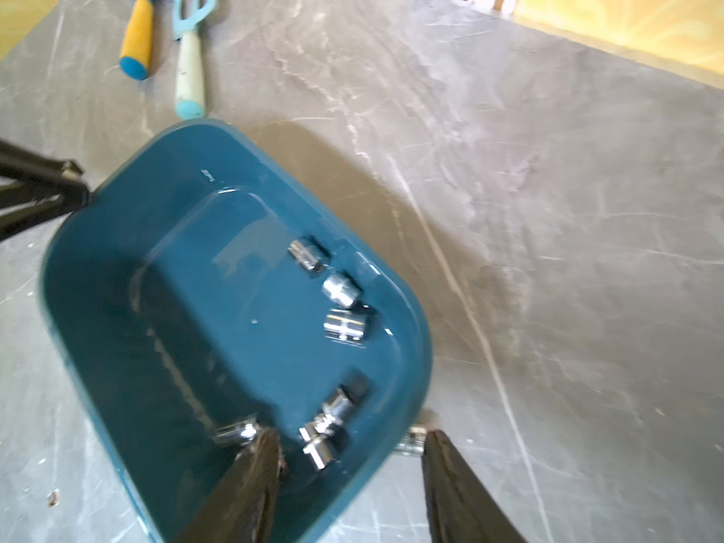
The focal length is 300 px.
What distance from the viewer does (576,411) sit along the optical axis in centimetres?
19.4

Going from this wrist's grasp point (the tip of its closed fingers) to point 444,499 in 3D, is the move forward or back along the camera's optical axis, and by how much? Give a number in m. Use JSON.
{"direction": "back", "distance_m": 0.018}

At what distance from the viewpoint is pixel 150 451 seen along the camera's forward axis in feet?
0.54

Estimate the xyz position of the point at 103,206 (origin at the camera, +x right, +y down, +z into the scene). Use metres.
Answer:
(-0.188, -0.044, 0.209)

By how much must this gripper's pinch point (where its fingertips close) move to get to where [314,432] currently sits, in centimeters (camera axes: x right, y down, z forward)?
(-2.5, 4.4, 9.7)

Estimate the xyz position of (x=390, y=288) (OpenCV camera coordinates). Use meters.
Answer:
(0.015, 0.009, 0.166)

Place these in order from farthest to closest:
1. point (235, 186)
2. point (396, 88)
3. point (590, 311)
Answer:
point (396, 88) → point (235, 186) → point (590, 311)

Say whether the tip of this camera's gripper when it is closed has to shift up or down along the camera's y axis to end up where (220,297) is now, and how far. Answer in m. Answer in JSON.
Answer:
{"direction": "up", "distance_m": 0.032}

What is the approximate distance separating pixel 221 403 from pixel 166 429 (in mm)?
37

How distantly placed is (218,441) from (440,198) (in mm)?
232

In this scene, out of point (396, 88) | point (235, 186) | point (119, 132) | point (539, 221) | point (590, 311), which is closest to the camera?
point (590, 311)

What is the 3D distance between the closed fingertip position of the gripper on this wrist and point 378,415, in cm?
11.5

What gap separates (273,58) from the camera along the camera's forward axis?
320 millimetres

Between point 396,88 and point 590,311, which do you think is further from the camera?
point 396,88

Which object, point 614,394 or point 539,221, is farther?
point 539,221

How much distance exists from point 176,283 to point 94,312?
0.187ft

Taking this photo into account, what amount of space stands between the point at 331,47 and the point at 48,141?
33.5cm

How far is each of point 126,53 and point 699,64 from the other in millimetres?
536

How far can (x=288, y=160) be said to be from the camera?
0.909 feet

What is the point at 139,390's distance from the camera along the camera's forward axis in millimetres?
193

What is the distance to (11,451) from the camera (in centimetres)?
22.3

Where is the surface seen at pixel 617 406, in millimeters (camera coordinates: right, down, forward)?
(151, 75, 193)

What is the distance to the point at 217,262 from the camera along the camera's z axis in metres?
0.25

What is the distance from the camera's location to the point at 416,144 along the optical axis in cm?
26.7

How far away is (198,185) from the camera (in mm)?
253

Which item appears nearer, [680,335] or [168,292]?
[680,335]
